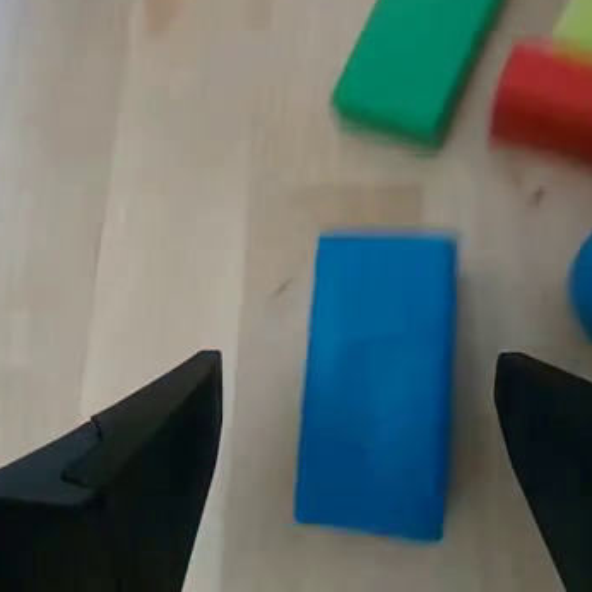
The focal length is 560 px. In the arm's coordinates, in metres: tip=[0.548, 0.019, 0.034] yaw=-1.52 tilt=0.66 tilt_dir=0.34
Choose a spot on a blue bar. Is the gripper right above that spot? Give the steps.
Blue bar: pixel (378, 382)
Spot straight below the gripper: (365, 388)
Gap right in the image ≈ 0.003 m
Gap up in the image ≈ 0.002 m
Image right, in the arm's axes = (cos(yaw), sin(yaw)) = (cos(-1.52), sin(-1.52)) = (0.051, -0.999)
Image up, in the arm's axes = (-sin(yaw), cos(yaw)) = (0.999, 0.051)
Move = gap right × image right + gap up × image up = 0.003 × (0.051, -0.999) + 0.002 × (0.999, 0.051) = (0.002, -0.003) m
Target = tip + move = (0.548, 0.019) + (0.002, -0.003) = (0.550, 0.016) m
Length of the move = √(0.002² + (-0.003)²) = 0.004 m
Lined up (within 0.02 m)? 0.004 < 0.02, so yes
